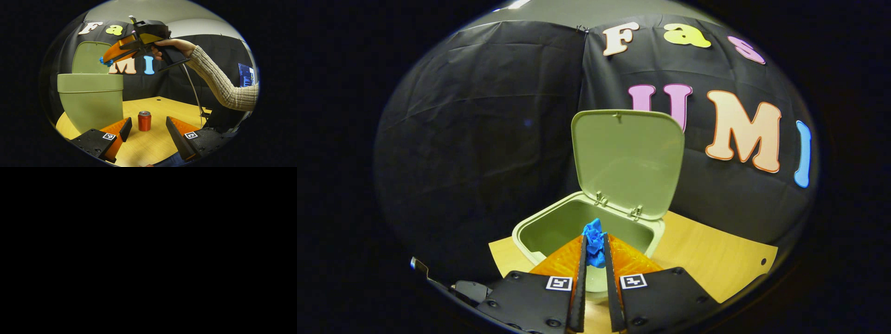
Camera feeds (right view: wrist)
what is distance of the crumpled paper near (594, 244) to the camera 0.133 m
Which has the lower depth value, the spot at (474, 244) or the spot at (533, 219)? The spot at (533, 219)
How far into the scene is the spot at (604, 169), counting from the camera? 0.245 m
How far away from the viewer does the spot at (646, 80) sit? 0.513 m
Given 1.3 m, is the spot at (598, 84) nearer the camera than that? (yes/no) Yes
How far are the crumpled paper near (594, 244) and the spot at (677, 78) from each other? 0.696 m
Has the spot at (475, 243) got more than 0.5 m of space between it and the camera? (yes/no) Yes
